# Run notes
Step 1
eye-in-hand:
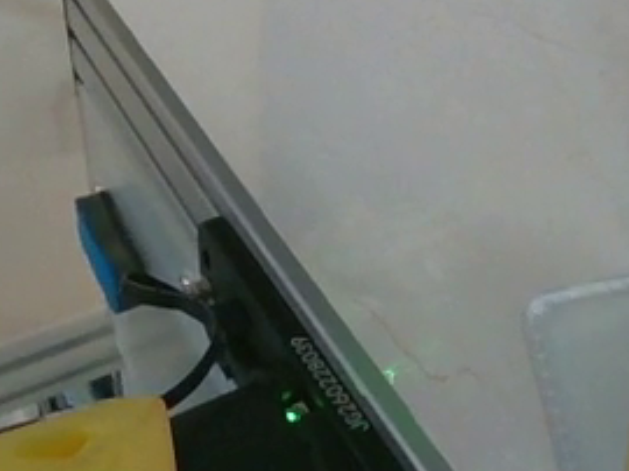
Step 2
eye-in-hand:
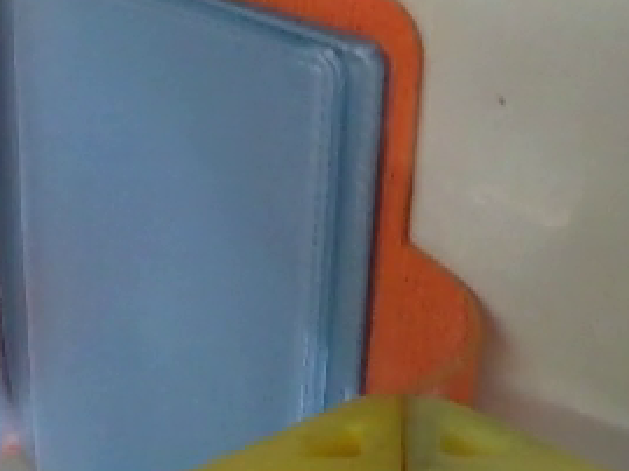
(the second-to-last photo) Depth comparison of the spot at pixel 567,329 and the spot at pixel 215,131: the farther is the spot at pixel 215,131.
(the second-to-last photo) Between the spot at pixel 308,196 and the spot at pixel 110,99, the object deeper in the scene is the spot at pixel 110,99.
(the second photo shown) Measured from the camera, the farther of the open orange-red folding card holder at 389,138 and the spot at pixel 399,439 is the open orange-red folding card holder at 389,138.
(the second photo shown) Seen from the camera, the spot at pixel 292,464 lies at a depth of 3 inches.
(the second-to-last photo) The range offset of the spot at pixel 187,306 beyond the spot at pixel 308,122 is 4 inches.
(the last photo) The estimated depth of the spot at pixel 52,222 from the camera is 6 inches.
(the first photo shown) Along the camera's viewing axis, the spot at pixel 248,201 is 13 inches out.
